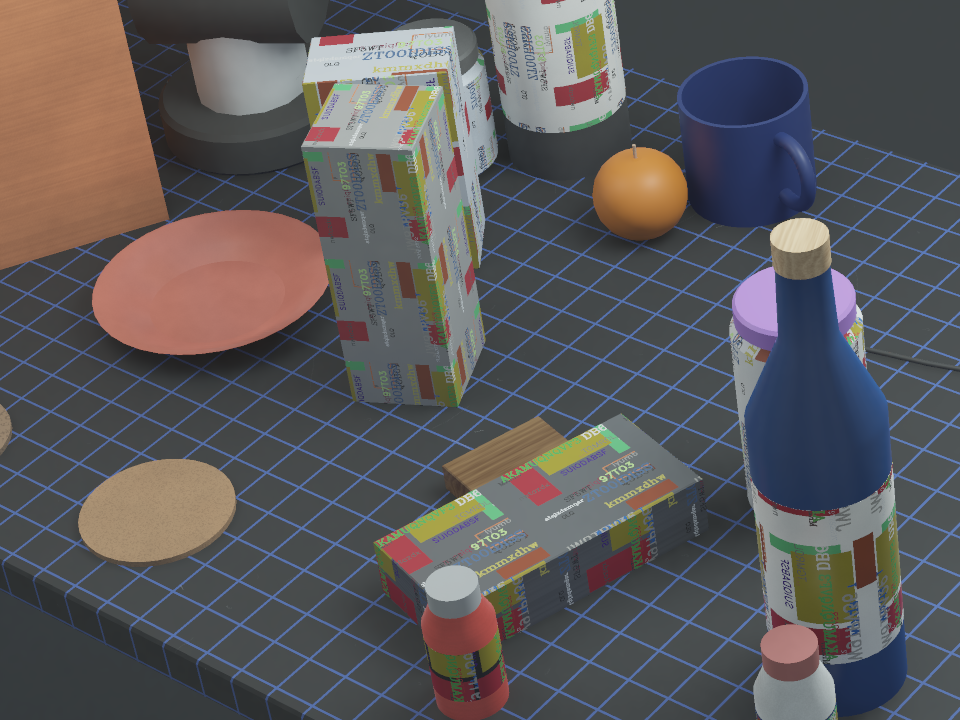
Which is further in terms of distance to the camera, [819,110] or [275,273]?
[819,110]

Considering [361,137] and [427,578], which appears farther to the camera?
[361,137]

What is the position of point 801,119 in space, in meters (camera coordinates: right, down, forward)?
(0.215, -0.161, 2.093)

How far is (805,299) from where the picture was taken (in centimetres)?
159.3

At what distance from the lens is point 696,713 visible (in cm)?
175.4

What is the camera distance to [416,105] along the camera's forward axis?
1927 mm

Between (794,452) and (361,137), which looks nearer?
(794,452)

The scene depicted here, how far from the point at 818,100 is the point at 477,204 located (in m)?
1.669

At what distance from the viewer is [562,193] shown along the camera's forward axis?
2186 mm

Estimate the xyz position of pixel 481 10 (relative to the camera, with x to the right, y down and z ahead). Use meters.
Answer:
(0.002, -0.449, 4.018)

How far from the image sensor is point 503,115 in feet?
7.257

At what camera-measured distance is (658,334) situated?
2040 mm

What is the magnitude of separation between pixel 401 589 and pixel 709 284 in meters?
0.359

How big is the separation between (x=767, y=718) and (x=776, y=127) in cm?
55.1

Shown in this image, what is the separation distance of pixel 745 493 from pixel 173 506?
35.8 centimetres

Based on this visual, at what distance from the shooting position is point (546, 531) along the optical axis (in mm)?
1834

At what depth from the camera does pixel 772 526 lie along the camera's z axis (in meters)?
1.671
